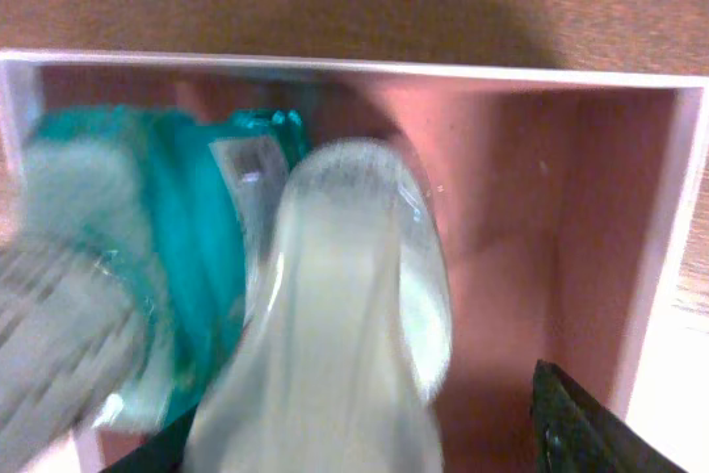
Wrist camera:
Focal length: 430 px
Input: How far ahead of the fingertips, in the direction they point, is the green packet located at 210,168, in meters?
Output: 0.032 m
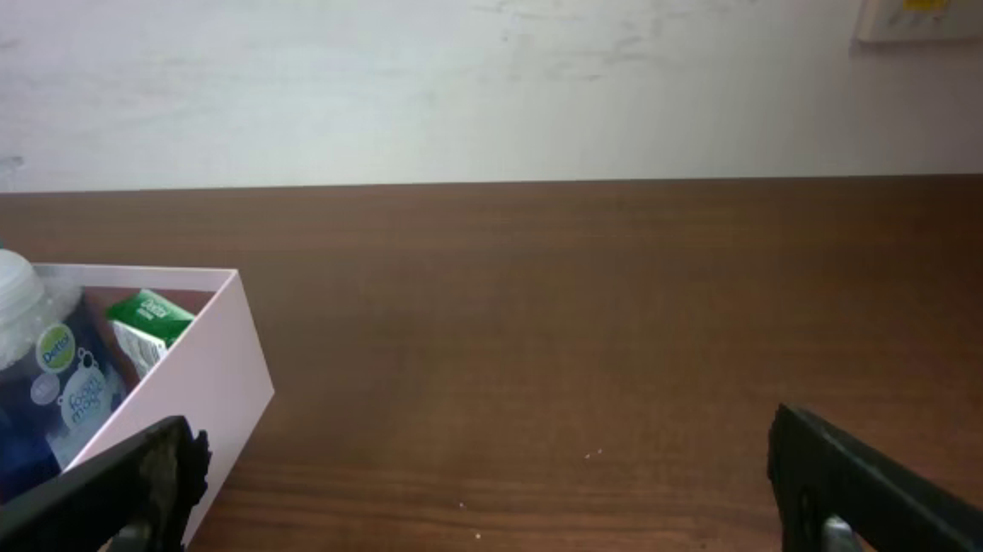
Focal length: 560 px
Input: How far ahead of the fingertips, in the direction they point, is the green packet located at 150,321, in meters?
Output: 0.160 m
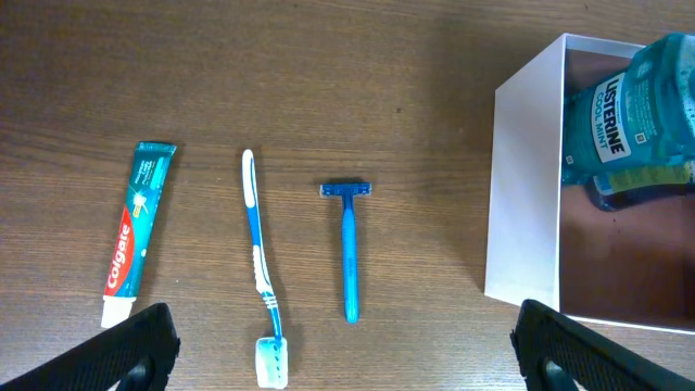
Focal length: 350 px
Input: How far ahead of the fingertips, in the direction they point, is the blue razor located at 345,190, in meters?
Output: 0.196 m
